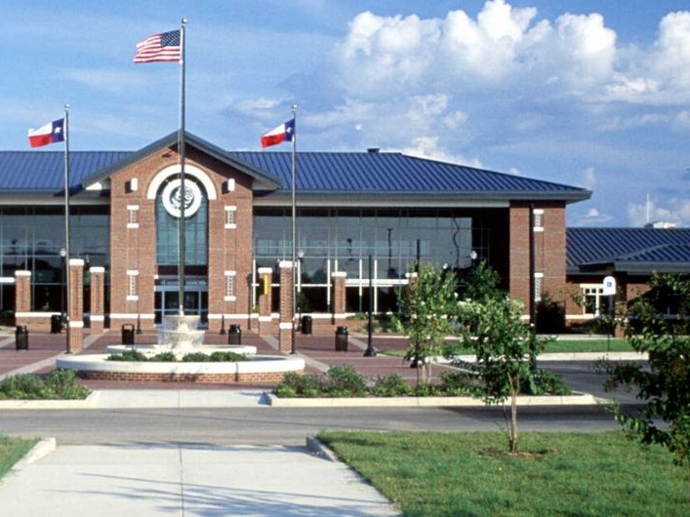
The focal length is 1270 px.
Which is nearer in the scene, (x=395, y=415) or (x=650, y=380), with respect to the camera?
(x=650, y=380)

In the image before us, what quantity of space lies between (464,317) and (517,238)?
153 feet

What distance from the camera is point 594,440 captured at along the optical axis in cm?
1718

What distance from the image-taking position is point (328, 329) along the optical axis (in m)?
60.6

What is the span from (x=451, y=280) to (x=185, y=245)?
38.3 metres

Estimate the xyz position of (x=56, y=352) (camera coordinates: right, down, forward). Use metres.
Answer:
(-9.92, 3.24, 43.03)

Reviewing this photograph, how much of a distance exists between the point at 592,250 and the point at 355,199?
592 inches

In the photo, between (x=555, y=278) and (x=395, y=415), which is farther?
(x=555, y=278)

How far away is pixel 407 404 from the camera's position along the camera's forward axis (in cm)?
2390

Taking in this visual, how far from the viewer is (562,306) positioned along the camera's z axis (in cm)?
6140

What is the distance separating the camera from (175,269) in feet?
199

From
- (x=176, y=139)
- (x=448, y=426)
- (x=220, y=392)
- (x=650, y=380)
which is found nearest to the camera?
(x=650, y=380)

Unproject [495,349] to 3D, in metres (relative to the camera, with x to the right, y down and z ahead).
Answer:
(1.83, 1.12, 15.95)

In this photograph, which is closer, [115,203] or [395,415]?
[395,415]

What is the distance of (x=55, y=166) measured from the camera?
65906 millimetres

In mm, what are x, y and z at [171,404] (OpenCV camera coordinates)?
(-3238, 2721, 23534)

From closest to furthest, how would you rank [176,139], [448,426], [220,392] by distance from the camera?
[448,426]
[220,392]
[176,139]

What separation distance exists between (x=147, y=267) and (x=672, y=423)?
4938 centimetres

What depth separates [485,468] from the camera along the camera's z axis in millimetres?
13968

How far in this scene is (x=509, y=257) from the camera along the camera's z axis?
206ft

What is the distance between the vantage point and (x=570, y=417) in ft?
71.8

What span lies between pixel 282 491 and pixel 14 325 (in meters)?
50.0

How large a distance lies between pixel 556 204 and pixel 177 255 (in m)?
18.4
